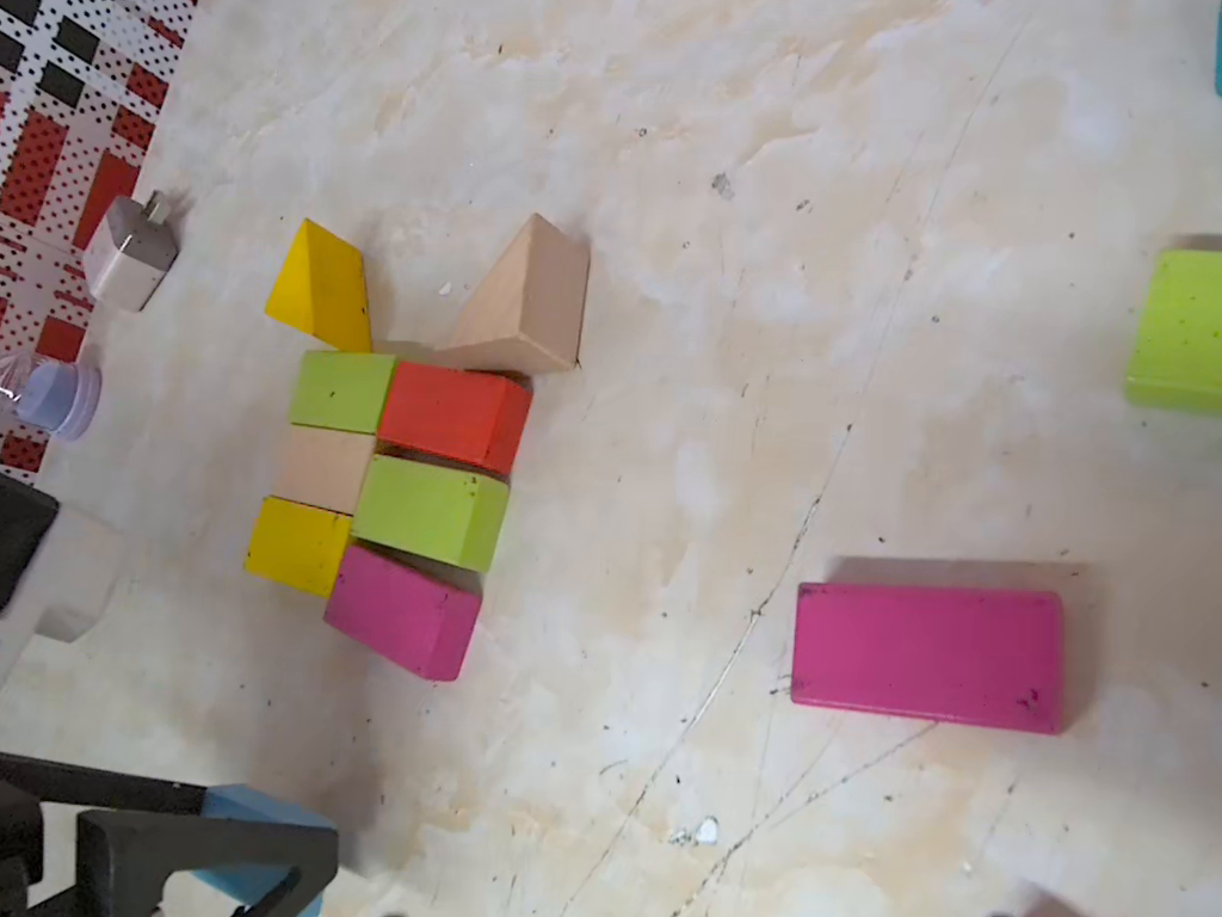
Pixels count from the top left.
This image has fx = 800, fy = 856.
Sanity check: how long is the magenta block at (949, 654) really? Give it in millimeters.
~59 millimeters

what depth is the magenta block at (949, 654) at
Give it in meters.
~0.180 meters

